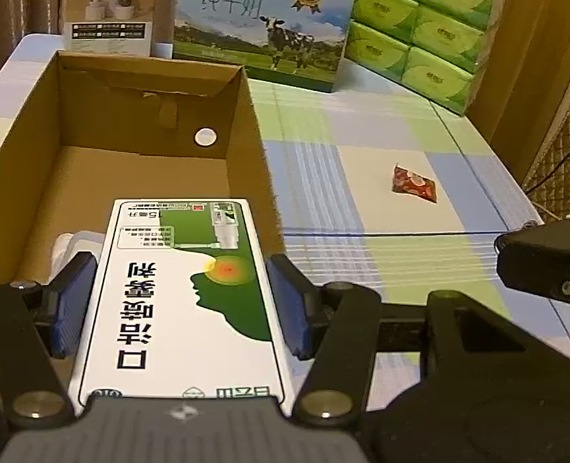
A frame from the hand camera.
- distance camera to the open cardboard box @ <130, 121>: 0.539 m
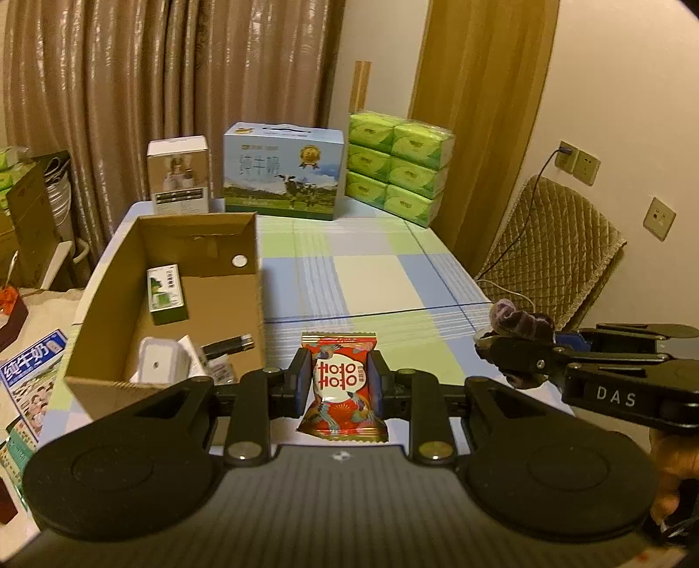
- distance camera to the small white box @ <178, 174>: 0.614 m
